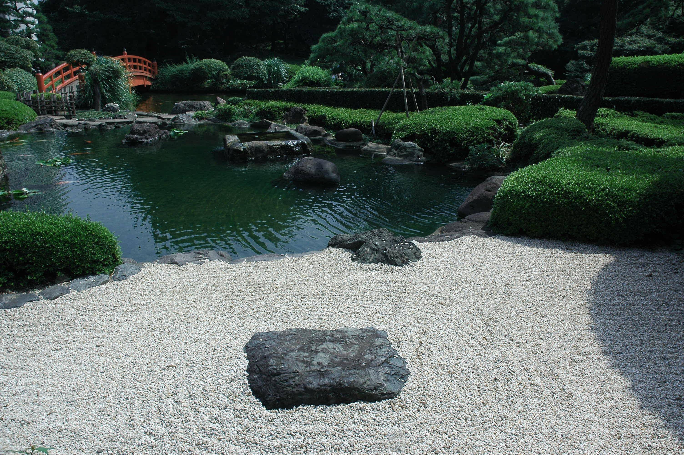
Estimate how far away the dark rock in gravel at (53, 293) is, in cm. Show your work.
Opposite edges: (42, 297), (67, 286)
Real size ≈ 31.8 cm
Size in the image = √((67 - 42)² + (297 - 286)²) = 27 px
Focal length ≈ 420 px
Depth = focal length × real size / size in the image = 420 × 31.8 / 27 = 494.7 cm
